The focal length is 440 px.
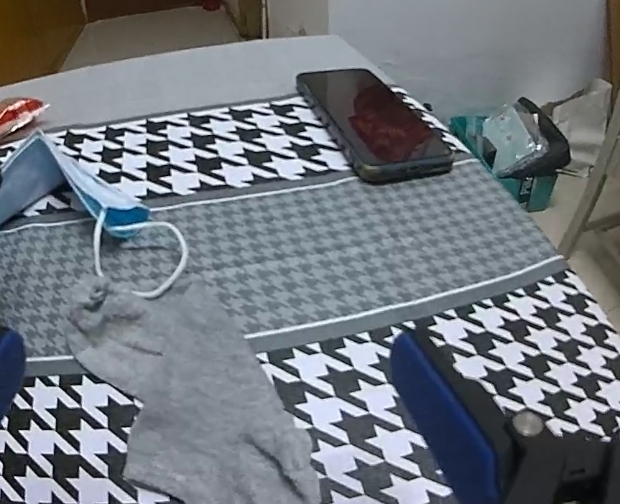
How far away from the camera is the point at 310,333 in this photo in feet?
0.69

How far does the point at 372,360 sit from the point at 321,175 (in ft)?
0.47

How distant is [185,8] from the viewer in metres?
3.23

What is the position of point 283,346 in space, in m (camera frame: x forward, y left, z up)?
(0.204, 0.011, -0.044)

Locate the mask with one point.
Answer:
(55,174)

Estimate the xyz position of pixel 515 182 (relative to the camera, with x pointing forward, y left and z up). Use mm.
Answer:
(1387, -718, 212)

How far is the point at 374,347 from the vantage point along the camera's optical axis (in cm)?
20.5

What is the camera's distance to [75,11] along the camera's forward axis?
2.73m

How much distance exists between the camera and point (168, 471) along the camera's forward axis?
0.15 meters

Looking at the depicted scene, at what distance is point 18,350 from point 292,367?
0.409 ft

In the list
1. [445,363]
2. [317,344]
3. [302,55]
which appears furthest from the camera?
[302,55]

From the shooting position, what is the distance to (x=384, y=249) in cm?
25.0

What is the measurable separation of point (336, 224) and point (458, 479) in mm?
195

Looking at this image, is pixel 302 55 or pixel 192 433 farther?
pixel 302 55

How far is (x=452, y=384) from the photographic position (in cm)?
9.2

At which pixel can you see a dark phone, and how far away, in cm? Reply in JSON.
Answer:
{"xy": [374, 124], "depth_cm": 32.6}

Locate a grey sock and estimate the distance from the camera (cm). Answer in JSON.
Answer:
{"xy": [205, 419], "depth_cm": 16.6}

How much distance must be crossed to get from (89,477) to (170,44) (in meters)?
2.93

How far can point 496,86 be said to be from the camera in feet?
5.05

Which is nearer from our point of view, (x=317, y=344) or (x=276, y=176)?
(x=317, y=344)
